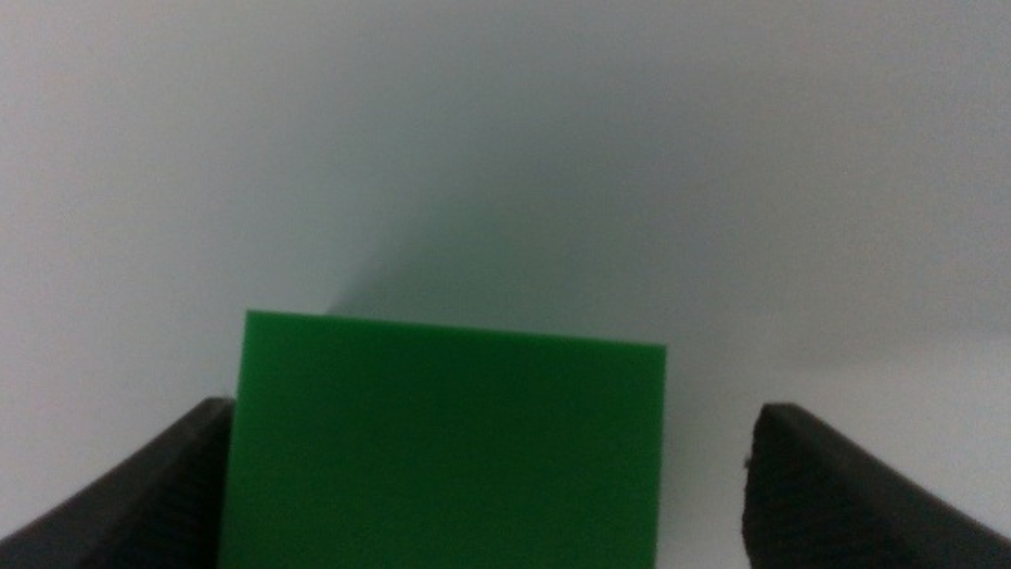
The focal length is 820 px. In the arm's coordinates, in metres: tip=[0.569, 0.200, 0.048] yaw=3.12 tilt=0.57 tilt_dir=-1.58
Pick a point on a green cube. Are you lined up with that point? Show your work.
Green cube: at (454, 441)
Where the gripper would land: (494, 467)
Gap right in the image ≈ -0.005 m
Gap up in the image ≈ 0.004 m
Image right, in the arm's axes = (cos(yaw), sin(yaw)) = (cos(3.12), sin(3.12)) = (-1.000, 0.022)
Image up, in the arm's axes = (-sin(yaw), cos(yaw)) = (-0.022, -1.000)
Move = gap right × image right + gap up × image up = -0.005 × (-1.000, 0.022) + 0.004 × (-0.022, -1.000) = (0.005, -0.004) m
New position = tip + move = (0.569, 0.200) + (0.005, -0.004) = (0.574, 0.196) m
Distance to move = √(0.005² + (-0.004)²) = 0.006 m
Lined up (within 0.02 m)? 0.006 < 0.02, so yes
